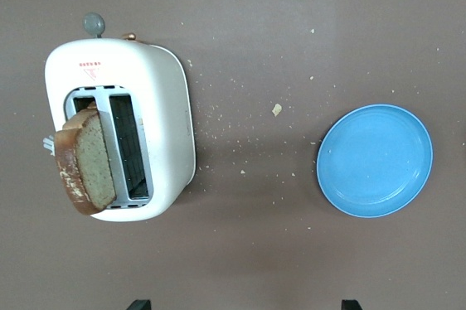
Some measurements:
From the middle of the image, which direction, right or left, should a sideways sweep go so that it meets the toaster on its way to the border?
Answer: Left.
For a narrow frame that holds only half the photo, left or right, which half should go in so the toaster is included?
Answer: Left.
